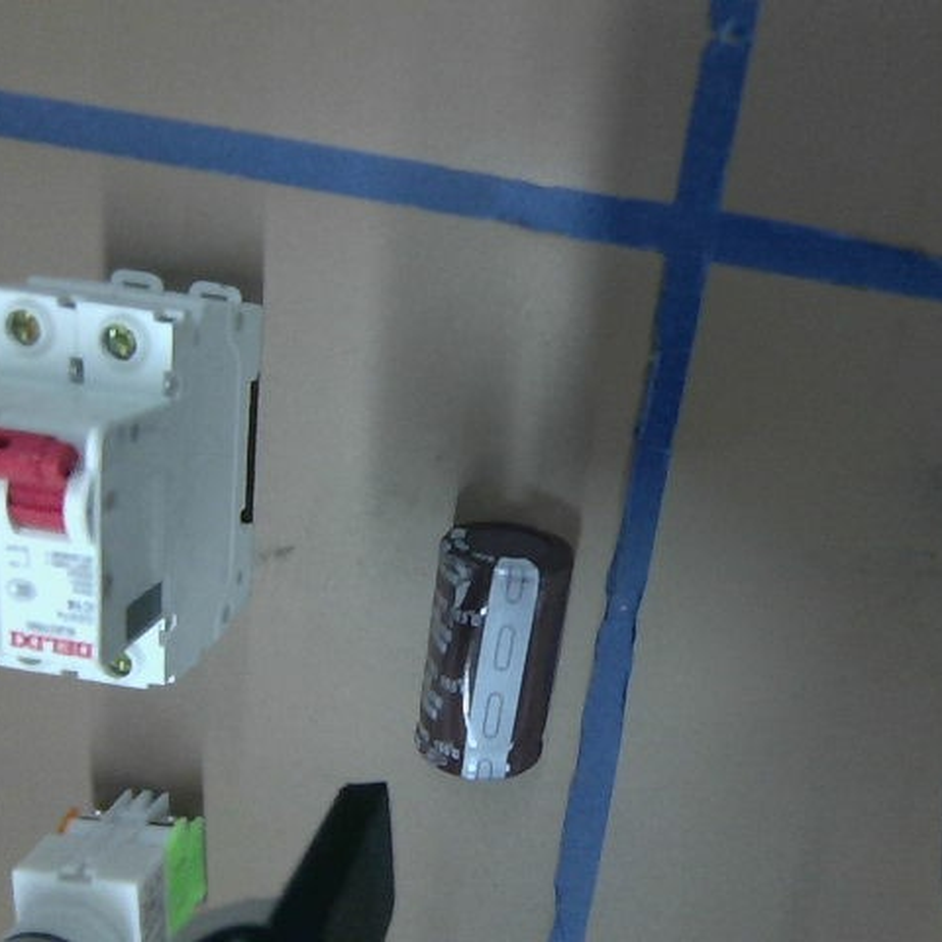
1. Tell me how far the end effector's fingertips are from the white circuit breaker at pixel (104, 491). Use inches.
The white circuit breaker at pixel (104, 491) is 4.2 in away.
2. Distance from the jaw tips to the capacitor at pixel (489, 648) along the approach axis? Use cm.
3.2 cm more.
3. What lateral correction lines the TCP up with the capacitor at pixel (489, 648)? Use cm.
Should be 3.3 cm left.
